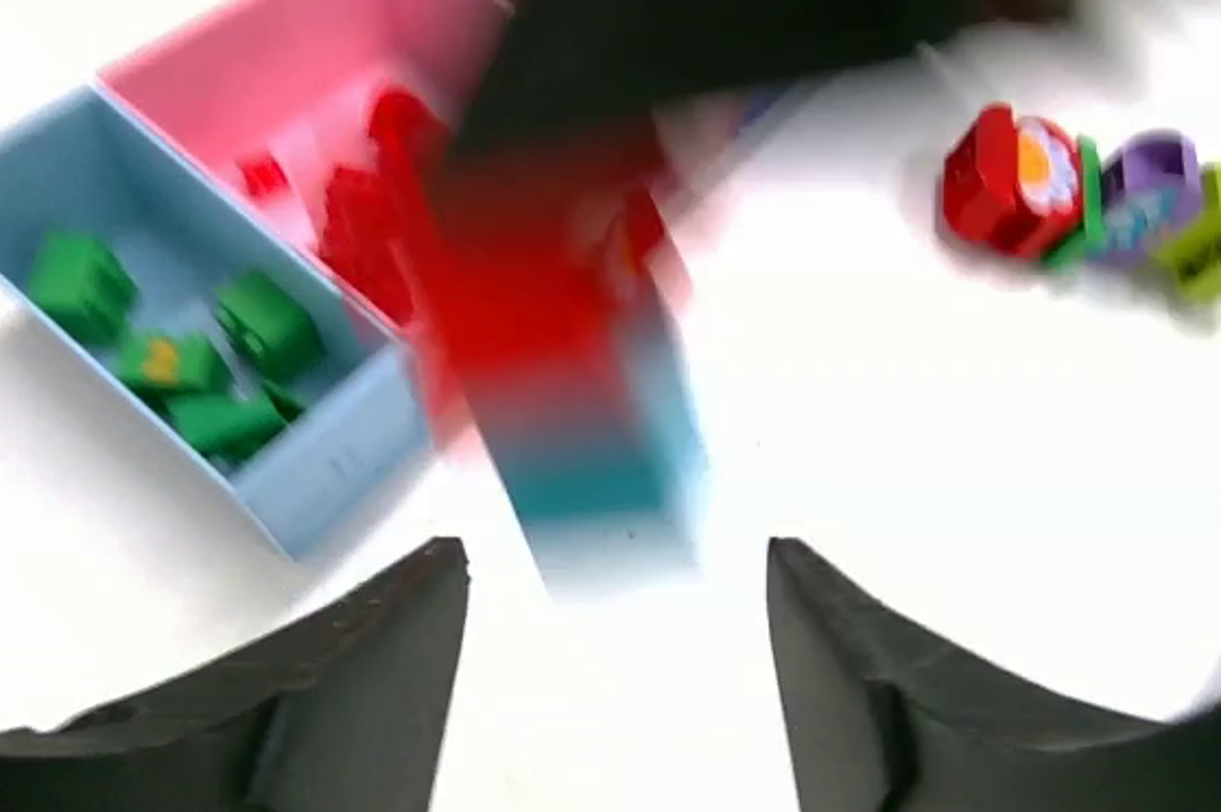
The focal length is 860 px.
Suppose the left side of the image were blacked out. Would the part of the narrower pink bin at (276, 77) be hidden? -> Yes.
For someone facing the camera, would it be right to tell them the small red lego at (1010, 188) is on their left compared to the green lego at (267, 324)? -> Yes.
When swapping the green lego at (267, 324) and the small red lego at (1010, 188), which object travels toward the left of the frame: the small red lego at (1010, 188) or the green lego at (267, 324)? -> The small red lego.
